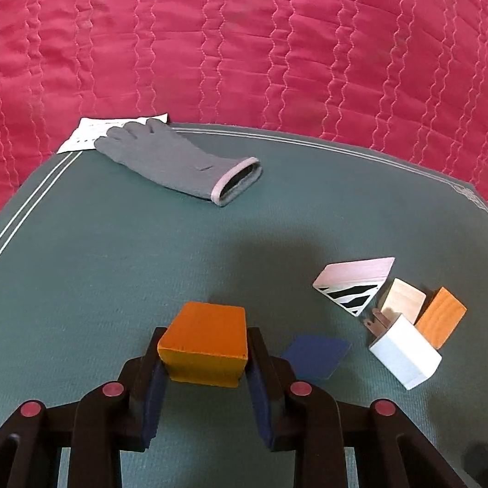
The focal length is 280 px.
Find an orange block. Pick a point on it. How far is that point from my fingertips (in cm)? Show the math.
Where the fingertips would meet: at (209, 335), depth ≈ 13.1 cm
Orange block: at (206, 338), depth ≈ 10.0 cm
Forward = object depth - fingertip depth = 10.0 - 13.1 = -3.1 cm
Right of the fingertips ≈ -0.1 cm
Down from the fingertips ≈ -0.7 cm
Total distance = √(forward² + right² + down²) = √((-3.1)² + (-0.1)² + (-0.7)²) = 3.2 cm
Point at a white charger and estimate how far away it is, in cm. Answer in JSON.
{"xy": [404, 354], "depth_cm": 13.3}
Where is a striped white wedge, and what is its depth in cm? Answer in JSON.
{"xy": [355, 283], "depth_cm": 16.7}
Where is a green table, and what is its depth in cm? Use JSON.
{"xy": [116, 283], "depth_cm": 19.0}
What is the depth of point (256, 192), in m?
0.28
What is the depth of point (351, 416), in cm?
6.9
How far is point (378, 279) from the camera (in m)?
0.15
